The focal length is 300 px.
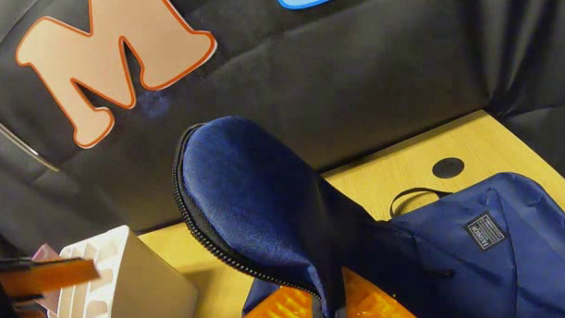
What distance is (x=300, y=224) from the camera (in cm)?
11.9

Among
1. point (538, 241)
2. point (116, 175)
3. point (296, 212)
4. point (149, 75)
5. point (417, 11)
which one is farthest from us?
point (116, 175)

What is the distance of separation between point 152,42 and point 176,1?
3.17 inches

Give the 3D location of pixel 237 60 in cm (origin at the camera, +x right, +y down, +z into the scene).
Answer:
(-7.1, -16.3, 41.2)

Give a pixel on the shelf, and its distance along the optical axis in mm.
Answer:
(126, 284), 333 mm

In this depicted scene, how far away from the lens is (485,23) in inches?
13.73

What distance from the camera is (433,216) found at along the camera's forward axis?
29.9 cm

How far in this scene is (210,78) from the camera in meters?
0.429

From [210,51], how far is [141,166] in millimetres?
301

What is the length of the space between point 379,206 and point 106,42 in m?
0.527

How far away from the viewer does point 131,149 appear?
20.36 inches

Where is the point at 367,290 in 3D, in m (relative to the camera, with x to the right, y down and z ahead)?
(0.034, 0.065, 0.111)

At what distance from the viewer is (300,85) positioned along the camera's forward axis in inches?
17.16

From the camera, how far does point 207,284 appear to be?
47.3 cm

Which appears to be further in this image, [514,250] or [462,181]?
[462,181]

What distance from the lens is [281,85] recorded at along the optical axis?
1.430 feet

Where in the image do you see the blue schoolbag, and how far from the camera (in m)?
(528, 262), 0.192 m

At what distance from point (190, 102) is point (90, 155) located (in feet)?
0.950
